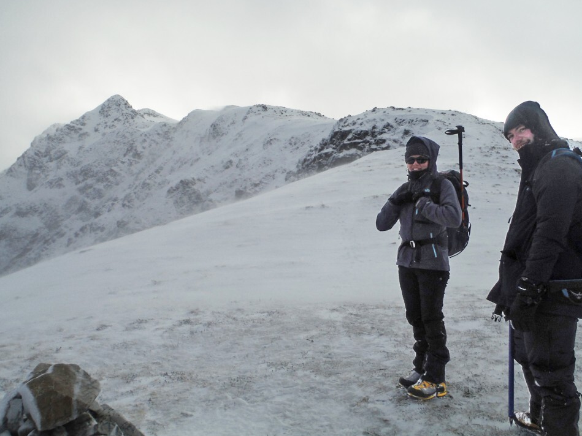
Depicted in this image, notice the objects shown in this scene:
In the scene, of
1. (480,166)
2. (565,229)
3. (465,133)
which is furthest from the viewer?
(465,133)

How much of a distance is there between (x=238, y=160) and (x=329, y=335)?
74346mm

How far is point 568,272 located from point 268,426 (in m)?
2.51

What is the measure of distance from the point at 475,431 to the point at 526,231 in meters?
1.62

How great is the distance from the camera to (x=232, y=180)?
245ft

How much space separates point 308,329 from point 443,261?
2.75m

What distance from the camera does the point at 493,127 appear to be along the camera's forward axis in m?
38.2

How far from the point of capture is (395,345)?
5.25 meters

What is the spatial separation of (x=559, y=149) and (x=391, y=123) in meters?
46.0

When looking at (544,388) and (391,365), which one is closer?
(544,388)

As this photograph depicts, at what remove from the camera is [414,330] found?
4.03 m

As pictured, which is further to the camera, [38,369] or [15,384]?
[15,384]

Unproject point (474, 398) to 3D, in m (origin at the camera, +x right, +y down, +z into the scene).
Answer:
(1.67, 1.64, 3.78)

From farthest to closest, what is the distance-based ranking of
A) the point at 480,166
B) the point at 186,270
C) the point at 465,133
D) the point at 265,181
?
the point at 265,181
the point at 465,133
the point at 480,166
the point at 186,270

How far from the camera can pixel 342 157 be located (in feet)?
153

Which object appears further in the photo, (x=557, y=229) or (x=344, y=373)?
(x=344, y=373)

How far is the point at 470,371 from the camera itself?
4.38m

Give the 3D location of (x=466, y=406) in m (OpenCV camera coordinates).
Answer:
(1.53, 1.65, 3.64)

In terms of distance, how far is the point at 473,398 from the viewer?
3768 millimetres

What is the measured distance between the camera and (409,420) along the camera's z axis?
11.3 feet

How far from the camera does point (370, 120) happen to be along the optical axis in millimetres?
48719

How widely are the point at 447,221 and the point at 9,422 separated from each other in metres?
3.76

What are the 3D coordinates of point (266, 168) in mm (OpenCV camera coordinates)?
(-4139, -8445, 69870)
